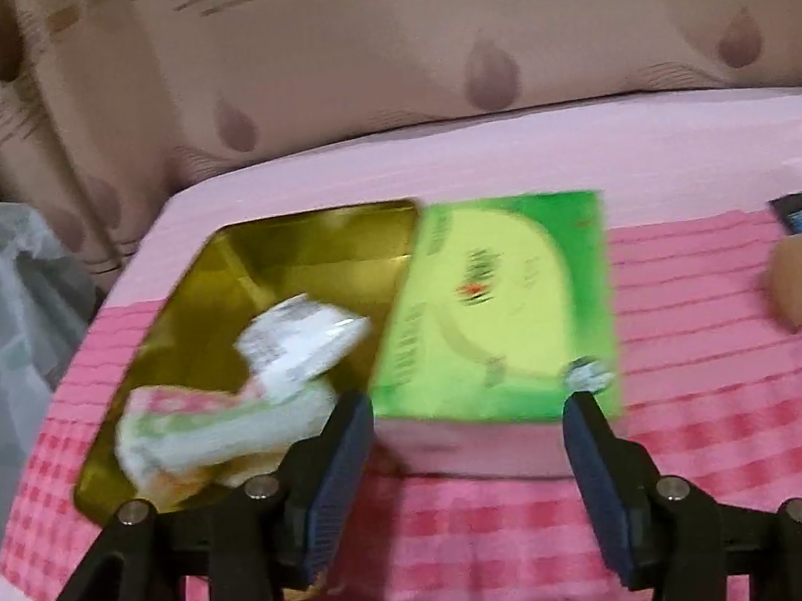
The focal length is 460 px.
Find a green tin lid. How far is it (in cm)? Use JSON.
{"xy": [511, 299], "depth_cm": 18.2}
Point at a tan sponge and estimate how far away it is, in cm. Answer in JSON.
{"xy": [798, 283], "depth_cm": 19.9}
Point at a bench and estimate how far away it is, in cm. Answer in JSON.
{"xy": [696, 380], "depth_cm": 20.5}
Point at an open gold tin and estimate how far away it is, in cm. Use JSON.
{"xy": [296, 269], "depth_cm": 33.0}
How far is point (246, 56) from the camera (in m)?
0.39
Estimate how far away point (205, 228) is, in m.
0.42
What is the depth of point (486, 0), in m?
0.36
